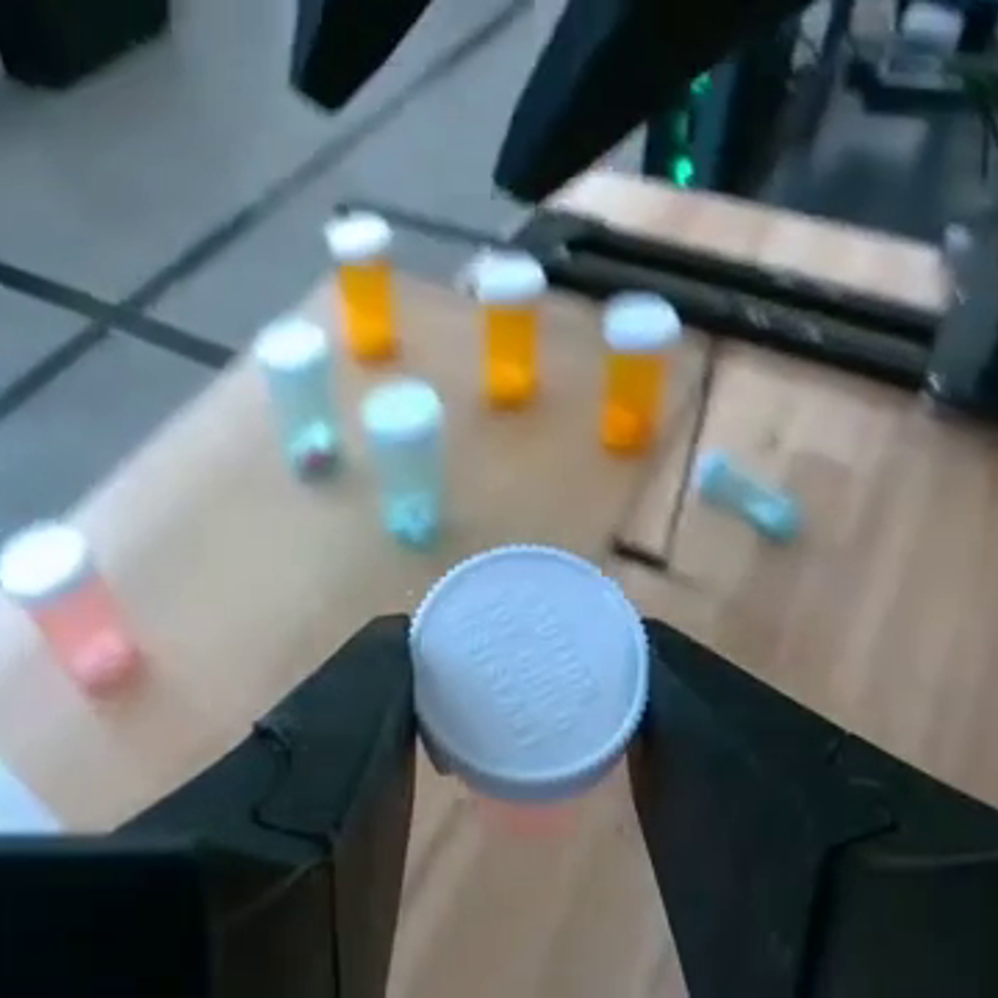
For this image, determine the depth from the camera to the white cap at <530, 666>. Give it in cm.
9.5 cm.
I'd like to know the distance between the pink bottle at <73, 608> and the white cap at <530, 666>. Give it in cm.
21.6 cm.
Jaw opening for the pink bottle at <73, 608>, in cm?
2.3 cm.
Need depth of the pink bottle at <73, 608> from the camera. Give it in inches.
10.7 in.
